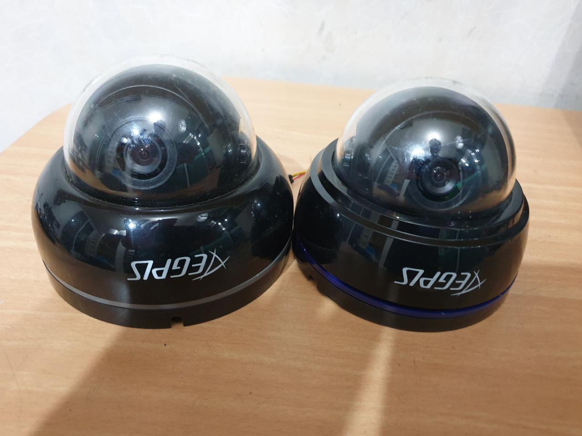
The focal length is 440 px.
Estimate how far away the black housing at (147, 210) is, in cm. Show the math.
Edge pixels: (164, 59), (164, 328)
Actual span ≈ 11.9 cm
Span in the image = 328 − 59 = 269 px
Depth = focal length × actual span ÷ span in the image = 440 × 11.9 ÷ 269 = 19.5 cm
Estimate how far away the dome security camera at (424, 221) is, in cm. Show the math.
Edge pixels: (409, 81), (409, 330)
Actual span ≈ 11.4 cm
Span in the image = 330 − 81 = 249 px
Depth = focal length × actual span ÷ span in the image = 440 × 11.4 ÷ 249 = 20.1 cm
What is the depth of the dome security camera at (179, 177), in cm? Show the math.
Edge pixels: (162, 57), (162, 327)
Actual span ≈ 11.9 cm
Span in the image = 327 − 57 = 270 px
Depth = focal length × actual span ÷ span in the image = 440 × 11.9 ÷ 270 = 19.4 cm
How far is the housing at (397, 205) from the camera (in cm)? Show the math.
Edge pixels: (413, 81), (413, 331)
Actual span ≈ 11.4 cm
Span in the image = 331 − 81 = 250 px
Depth = focal length × actual span ÷ span in the image = 440 × 11.4 ÷ 250 = 20.1 cm
